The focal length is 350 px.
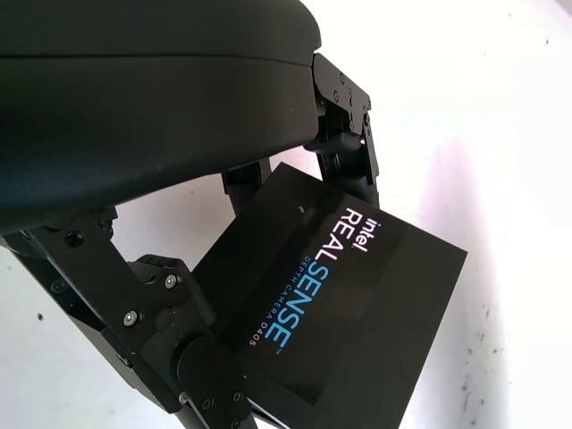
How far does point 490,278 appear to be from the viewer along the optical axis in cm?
31.4

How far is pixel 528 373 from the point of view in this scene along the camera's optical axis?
0.315 meters

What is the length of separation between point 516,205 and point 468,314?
11.6 centimetres

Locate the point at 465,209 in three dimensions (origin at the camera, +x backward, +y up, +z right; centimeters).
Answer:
(-31.5, 0.1, 16.3)

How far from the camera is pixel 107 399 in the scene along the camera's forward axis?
0.732ft

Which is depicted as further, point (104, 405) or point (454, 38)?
point (454, 38)

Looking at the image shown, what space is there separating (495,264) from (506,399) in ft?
0.384

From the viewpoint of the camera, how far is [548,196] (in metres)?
0.345

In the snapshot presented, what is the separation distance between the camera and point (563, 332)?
0.330 meters

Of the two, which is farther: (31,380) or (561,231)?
(561,231)

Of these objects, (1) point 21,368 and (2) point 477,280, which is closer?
(1) point 21,368

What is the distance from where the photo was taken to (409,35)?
0.316 metres

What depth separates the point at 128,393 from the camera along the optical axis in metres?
0.226

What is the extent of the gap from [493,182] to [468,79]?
0.101m

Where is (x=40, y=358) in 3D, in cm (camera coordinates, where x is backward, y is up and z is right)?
(-21.6, -9.2, -15.2)

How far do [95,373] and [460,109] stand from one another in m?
0.364

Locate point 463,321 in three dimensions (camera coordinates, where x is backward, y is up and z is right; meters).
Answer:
(-0.302, -0.096, 0.155)

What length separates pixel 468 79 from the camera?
0.332 metres

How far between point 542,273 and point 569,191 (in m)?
0.093

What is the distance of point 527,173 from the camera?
1.119 feet
